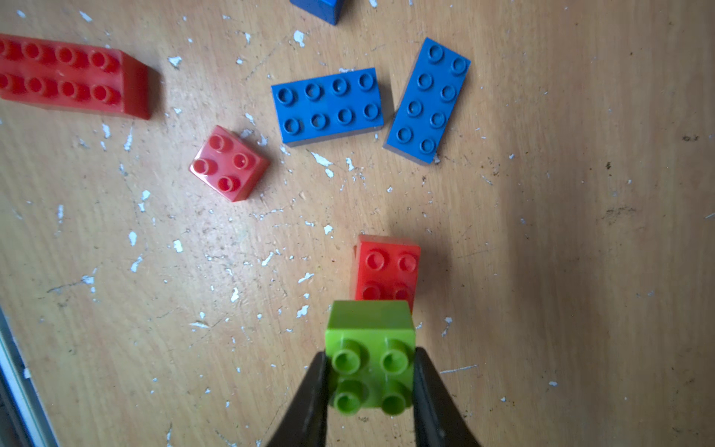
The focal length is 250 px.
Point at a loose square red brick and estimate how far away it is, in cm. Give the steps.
Position in the image: (228, 164)
Edges: (213, 188), (244, 143)
Apparent span = √((244 − 213)² + (188 − 143)²) = 55 px
Actual span ≈ 3.1 cm
Distance = focal length × actual span / apparent span = 250 × 3.1 / 55 = 14.1 cm
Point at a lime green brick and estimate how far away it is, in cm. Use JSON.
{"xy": [369, 325], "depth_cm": 8.4}
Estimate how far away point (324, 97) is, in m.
0.15
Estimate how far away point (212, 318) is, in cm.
18.3
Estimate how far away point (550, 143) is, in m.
0.18
